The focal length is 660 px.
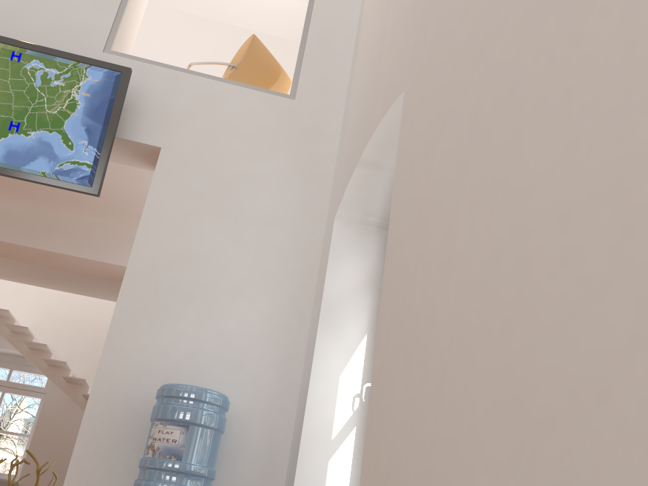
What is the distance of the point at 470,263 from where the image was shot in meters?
1.55

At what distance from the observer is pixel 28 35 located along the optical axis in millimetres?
4269

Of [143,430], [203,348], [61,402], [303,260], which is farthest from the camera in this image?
[61,402]

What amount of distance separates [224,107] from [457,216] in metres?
2.97

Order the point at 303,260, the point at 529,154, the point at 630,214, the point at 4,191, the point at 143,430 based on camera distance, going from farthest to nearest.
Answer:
the point at 4,191 > the point at 303,260 > the point at 143,430 > the point at 529,154 > the point at 630,214

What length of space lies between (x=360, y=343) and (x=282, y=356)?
1.62 ft

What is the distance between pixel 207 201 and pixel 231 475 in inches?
63.8

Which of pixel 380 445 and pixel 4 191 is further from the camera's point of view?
pixel 4 191

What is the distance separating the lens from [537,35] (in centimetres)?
144

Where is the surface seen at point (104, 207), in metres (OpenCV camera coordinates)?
(-2.04, -0.33, 6.12)

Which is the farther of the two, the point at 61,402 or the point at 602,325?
the point at 61,402

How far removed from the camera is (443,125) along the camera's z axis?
2.02 meters

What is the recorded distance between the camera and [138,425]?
3523 millimetres

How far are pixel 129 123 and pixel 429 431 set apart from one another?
3242 millimetres

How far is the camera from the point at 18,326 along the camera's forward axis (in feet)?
28.3

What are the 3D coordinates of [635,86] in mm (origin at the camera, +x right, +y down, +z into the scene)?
(483, -242, 1011)

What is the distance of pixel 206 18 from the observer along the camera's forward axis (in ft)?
15.2

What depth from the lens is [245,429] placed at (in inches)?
143

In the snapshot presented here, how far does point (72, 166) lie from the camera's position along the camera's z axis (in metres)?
3.89

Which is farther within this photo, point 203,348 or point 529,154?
point 203,348

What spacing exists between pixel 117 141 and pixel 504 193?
3.28m

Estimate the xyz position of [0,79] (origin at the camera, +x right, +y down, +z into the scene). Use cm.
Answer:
(-192, -97, 389)

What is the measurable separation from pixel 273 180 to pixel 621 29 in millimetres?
3262
